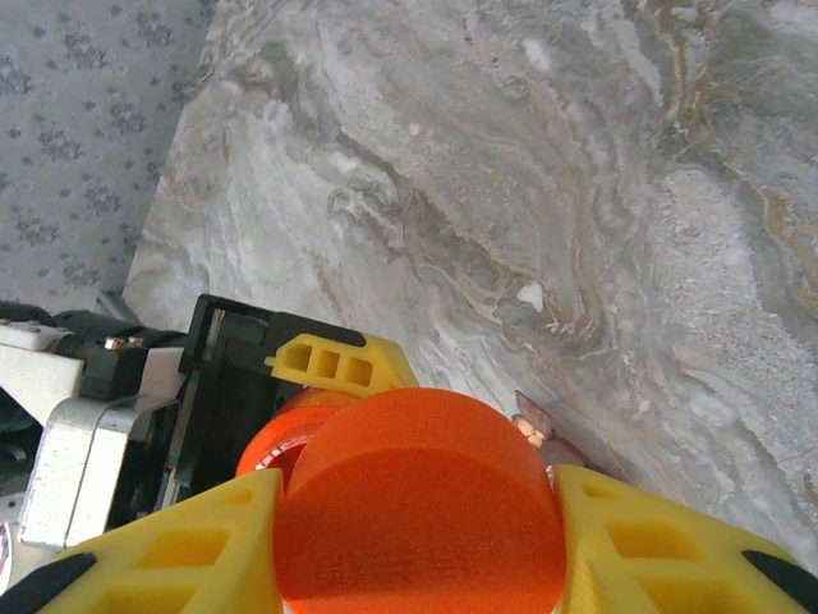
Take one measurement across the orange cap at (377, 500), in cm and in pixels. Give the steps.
Actual span ≈ 4.6 cm
Edge pixels: (280, 500), (556, 500)
Apparent span = 556 - 280 = 276 px
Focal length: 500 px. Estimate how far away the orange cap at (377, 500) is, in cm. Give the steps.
Distance from the camera = focal length × actual span / apparent span = 500 × 4.6 / 276 = 8.3 cm
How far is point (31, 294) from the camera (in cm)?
66.7
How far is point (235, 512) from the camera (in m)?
0.076
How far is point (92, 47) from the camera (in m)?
0.584
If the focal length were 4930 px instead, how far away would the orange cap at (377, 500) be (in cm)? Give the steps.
Distance from the camera = focal length × actual span / apparent span = 4930 × 4.6 / 276 = 82.2 cm
